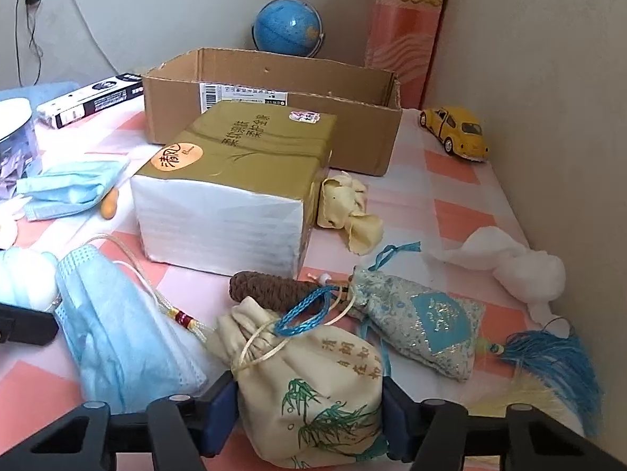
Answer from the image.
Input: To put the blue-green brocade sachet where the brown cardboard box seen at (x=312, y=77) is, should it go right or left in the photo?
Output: left
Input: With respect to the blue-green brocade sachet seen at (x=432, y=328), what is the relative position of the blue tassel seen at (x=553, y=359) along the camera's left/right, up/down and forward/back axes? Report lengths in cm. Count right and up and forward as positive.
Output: [8.4, -2.2, 1.4]
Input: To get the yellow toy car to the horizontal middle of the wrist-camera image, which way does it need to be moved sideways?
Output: left
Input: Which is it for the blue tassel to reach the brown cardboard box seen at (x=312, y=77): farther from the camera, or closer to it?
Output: farther
